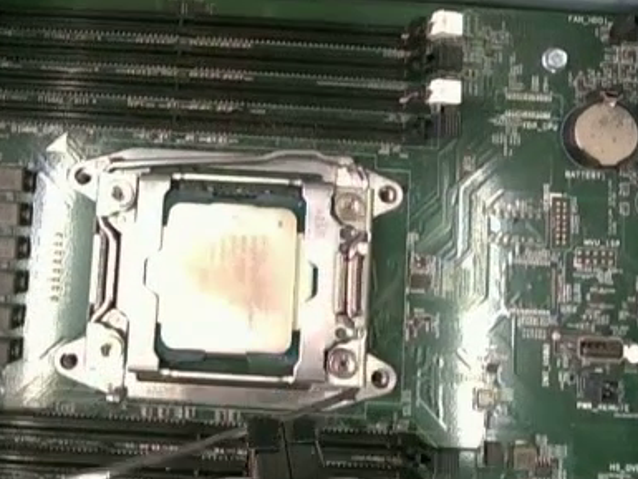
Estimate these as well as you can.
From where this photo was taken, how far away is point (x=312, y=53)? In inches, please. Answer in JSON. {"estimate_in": 8.0}
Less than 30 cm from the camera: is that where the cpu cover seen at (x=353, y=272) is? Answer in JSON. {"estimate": true}
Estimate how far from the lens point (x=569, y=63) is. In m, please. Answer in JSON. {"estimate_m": 0.217}
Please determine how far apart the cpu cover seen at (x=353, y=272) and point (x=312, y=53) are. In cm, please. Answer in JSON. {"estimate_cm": 6.9}
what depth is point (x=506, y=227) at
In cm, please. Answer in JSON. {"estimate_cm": 21.2}
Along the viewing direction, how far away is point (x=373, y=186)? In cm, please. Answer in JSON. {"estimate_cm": 20.5}
